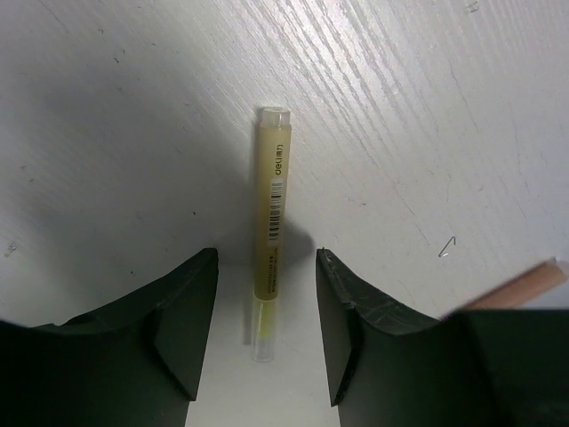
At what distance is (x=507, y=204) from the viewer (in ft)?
0.546

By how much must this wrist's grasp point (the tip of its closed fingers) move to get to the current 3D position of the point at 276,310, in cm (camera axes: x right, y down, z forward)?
(0.4, 2.8, 1.8)

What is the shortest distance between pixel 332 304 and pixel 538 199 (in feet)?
0.435

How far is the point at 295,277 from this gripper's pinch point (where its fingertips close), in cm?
2.3

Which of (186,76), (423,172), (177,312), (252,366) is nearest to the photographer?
(177,312)

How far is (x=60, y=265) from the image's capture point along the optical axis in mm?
140

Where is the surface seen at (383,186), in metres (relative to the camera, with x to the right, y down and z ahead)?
(0.045, -0.013, 0.150)

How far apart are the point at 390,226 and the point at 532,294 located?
0.356 ft

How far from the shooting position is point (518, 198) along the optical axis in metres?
0.166

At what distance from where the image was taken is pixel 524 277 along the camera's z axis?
191mm

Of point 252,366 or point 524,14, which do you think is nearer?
point 524,14

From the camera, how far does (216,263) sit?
0.147 m

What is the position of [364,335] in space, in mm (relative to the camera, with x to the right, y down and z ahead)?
(18, 24, 71)

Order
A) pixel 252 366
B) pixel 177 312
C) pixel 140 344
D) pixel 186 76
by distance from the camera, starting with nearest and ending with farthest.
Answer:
pixel 140 344
pixel 177 312
pixel 186 76
pixel 252 366

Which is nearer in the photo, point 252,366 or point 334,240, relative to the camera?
point 334,240

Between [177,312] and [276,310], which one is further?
[276,310]

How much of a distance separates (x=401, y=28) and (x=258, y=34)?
51mm

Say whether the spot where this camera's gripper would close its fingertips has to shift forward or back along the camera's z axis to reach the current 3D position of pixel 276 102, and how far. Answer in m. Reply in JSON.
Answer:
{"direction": "back", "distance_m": 0.023}

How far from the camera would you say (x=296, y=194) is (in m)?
0.144

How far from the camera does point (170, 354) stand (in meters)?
0.086

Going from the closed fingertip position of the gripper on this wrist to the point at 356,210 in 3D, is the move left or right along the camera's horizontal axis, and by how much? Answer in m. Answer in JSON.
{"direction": "right", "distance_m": 0.040}

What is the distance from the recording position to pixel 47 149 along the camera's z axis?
0.394 feet

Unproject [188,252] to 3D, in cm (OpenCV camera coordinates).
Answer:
(-3.8, 1.5, 14.8)

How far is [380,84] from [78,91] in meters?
0.106

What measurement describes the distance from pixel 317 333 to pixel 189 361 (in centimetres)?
9.2

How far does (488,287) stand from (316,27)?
163 millimetres

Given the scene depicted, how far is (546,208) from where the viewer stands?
6.79 inches
